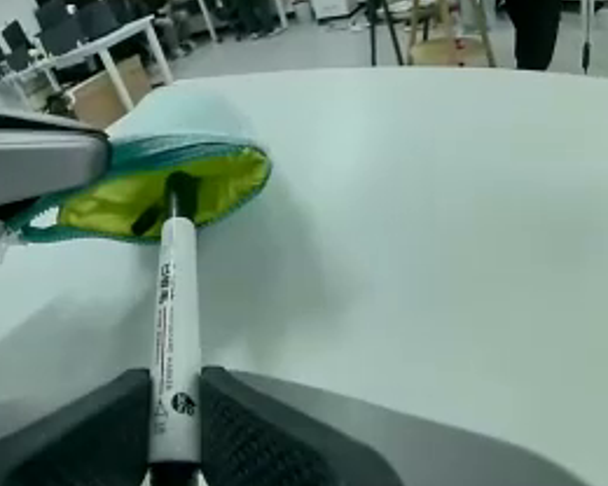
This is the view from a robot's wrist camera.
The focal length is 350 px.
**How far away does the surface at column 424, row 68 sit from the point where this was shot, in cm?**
The distance from the camera to the surface at column 424, row 68 is 38.3 cm.

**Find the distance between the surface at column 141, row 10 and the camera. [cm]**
Seen from the camera, the surface at column 141, row 10 lies at a depth of 248.2 cm.

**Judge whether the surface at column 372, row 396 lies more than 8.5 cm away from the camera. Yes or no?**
yes

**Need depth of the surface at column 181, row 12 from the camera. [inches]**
In camera coordinates, the surface at column 181, row 12 has a depth of 161.4 in.

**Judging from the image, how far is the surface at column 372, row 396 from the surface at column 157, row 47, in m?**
The distance from the surface at column 372, row 396 to the surface at column 157, row 47 is 3.094 m.

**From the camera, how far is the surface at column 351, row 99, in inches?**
The surface at column 351, row 99 lies at roughly 14.3 in from the camera.

